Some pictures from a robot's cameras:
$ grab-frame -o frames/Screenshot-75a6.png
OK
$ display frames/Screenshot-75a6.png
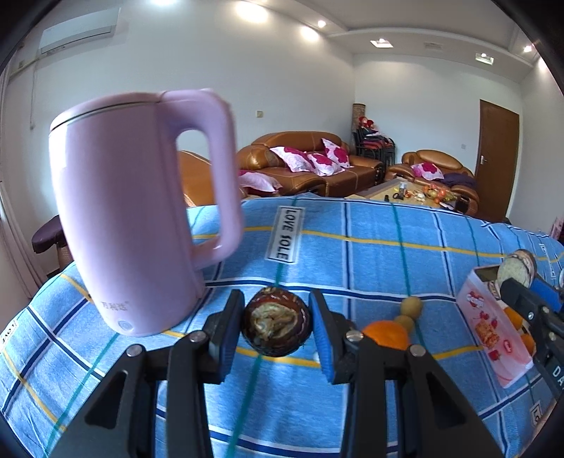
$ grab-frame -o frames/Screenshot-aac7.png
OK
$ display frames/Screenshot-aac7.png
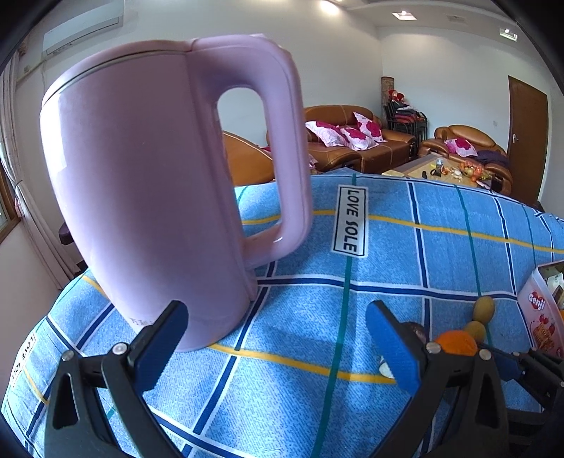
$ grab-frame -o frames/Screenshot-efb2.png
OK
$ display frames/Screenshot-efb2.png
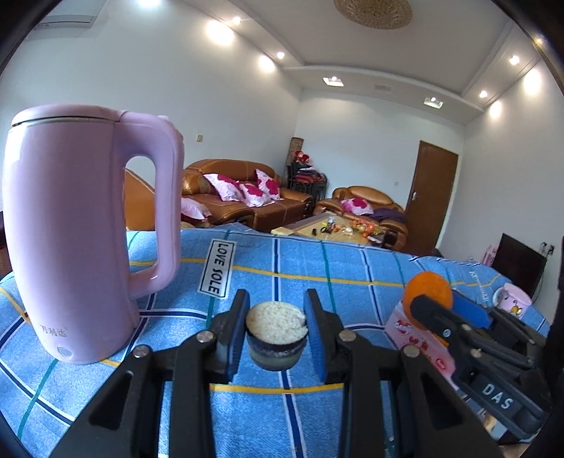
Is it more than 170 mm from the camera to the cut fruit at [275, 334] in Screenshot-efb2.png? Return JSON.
{"result": false}
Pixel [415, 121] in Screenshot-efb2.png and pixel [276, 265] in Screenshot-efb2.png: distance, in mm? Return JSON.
{"result_mm": 4620}
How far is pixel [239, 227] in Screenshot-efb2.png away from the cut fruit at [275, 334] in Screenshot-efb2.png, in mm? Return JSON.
{"result_mm": 1410}
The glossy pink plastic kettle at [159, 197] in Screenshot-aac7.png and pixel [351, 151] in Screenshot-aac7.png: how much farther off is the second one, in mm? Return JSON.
{"result_mm": 1684}
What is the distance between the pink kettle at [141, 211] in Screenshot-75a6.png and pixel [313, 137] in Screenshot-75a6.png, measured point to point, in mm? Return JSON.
{"result_mm": 2997}
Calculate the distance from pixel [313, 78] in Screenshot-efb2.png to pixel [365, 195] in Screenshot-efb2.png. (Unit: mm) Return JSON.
{"result_mm": 2517}
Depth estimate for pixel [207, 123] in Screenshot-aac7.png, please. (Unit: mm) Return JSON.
{"result_mm": 105}
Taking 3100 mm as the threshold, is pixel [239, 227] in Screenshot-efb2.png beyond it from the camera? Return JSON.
{"result": false}
